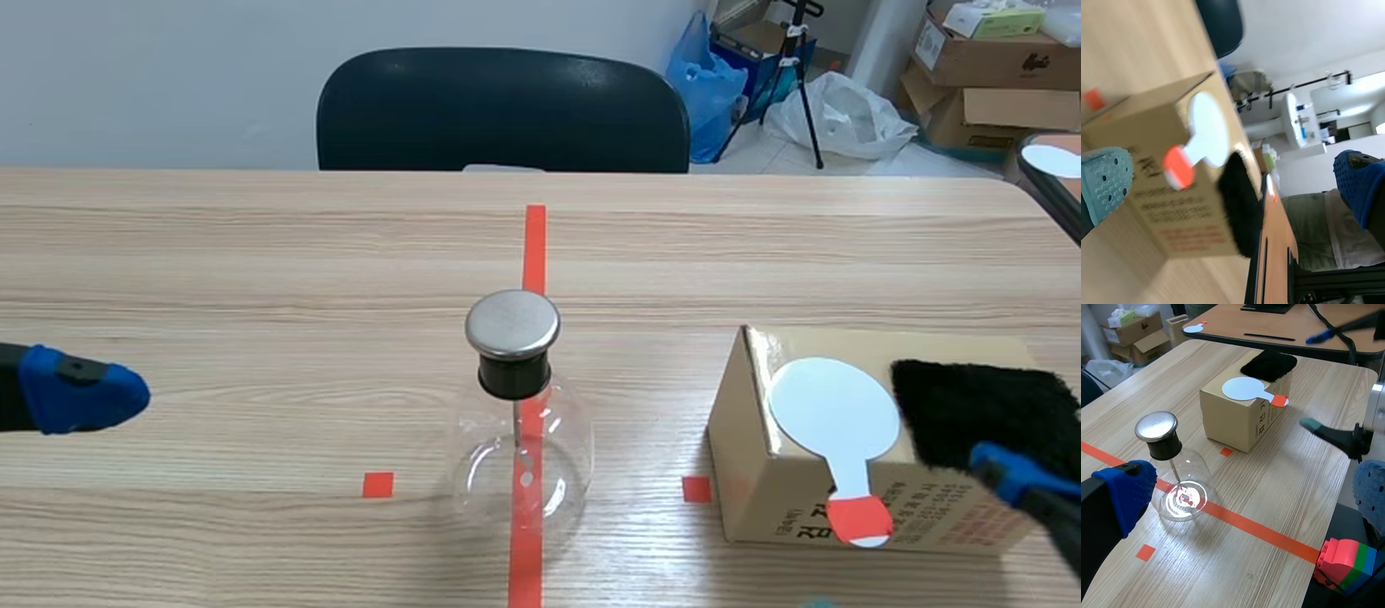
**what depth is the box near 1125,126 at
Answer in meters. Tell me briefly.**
Approximately 0.21 m.

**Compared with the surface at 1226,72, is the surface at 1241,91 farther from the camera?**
Yes

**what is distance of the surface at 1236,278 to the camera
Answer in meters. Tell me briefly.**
About 0.46 m from the camera.

